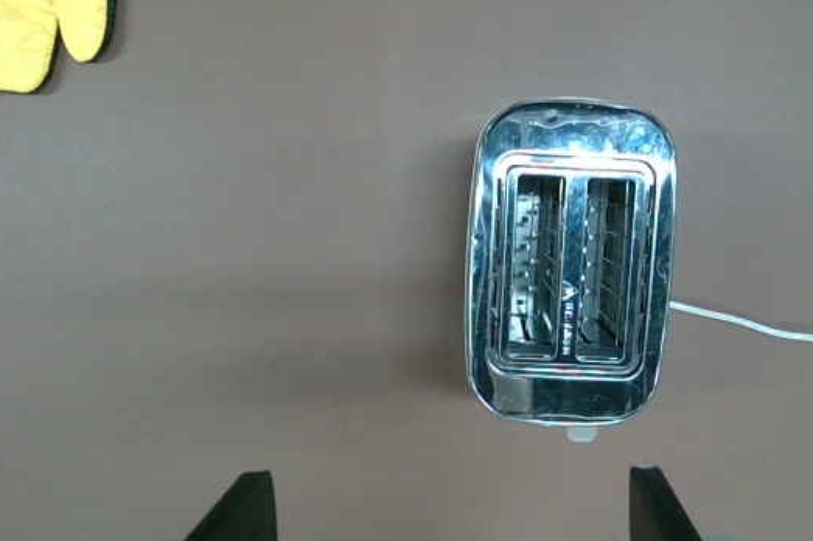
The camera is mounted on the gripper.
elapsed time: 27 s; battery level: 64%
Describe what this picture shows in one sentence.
A shiny metal two-slot toaster with a pale cord sits on a plain grey-brown surface, with part of a yellow mitt in the top left corner and two dark gripper fingers at the bottom edge.
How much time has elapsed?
27 seconds have elapsed.
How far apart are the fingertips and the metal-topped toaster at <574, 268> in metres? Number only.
0.308
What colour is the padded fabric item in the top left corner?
Yellow with dark edging
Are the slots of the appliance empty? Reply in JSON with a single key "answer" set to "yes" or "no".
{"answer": "yes"}
